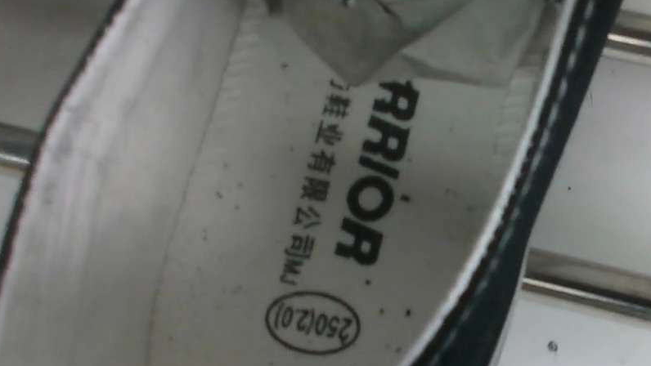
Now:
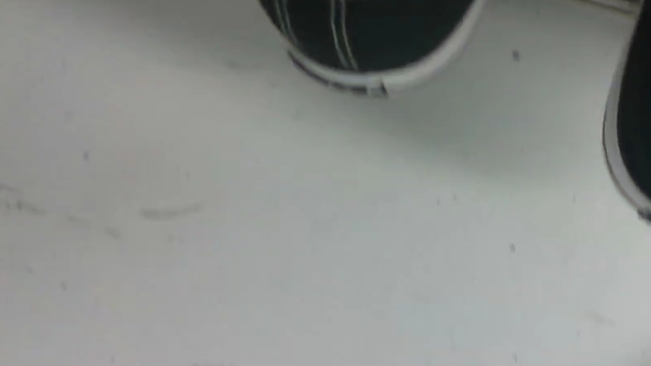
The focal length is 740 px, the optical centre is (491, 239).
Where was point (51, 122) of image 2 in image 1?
out of view
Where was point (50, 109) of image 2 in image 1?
out of view
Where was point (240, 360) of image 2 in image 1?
out of view
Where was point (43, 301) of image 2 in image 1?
out of view
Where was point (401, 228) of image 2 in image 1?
out of view
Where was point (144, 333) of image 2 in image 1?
out of view
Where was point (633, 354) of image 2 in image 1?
out of view
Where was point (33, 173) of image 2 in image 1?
out of view
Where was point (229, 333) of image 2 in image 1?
out of view
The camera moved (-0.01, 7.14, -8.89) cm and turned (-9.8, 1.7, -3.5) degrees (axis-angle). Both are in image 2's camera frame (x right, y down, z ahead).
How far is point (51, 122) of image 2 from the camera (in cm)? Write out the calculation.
Same point in image 1: out of view, so can't triangulate
Depth: about 31.9 cm
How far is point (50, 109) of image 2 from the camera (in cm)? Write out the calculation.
Same point in image 1: out of view, so can't triangulate
Depth: about 32.0 cm
